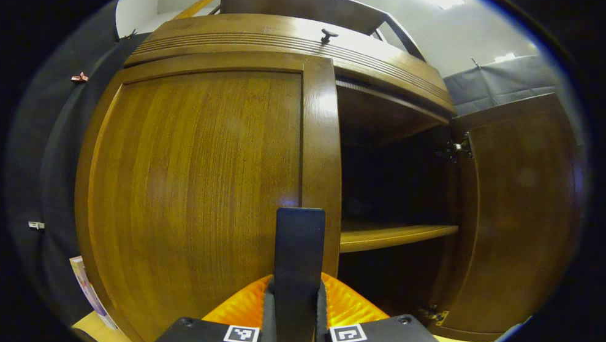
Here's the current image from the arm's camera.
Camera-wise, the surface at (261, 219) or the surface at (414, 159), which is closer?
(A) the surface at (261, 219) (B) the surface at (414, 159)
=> (A) the surface at (261, 219)
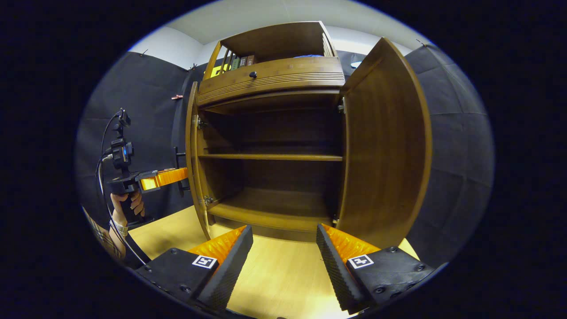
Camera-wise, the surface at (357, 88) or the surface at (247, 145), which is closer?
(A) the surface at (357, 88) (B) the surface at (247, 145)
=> (A) the surface at (357, 88)
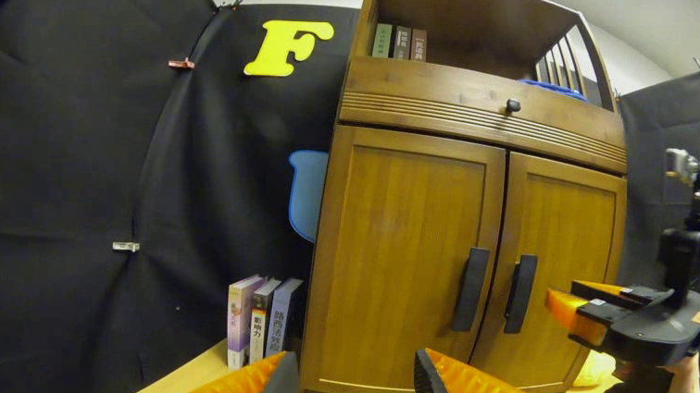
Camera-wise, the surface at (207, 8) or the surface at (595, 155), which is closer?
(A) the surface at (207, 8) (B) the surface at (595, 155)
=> (B) the surface at (595, 155)
